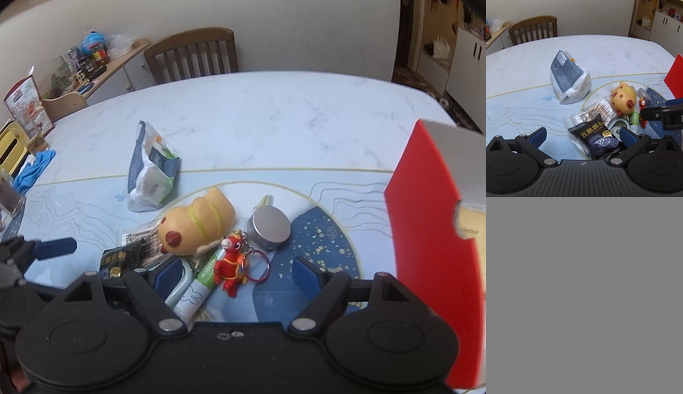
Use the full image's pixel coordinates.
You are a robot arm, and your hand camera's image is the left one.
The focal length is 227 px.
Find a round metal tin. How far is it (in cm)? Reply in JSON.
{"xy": [269, 226], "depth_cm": 20.3}
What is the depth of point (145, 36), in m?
0.844
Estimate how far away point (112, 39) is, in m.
0.772
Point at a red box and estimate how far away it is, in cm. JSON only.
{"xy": [425, 227], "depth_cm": 13.4}
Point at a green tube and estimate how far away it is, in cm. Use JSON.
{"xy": [197, 288], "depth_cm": 18.6}
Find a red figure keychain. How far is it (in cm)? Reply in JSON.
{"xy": [229, 267], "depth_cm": 18.3}
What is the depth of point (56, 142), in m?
0.470
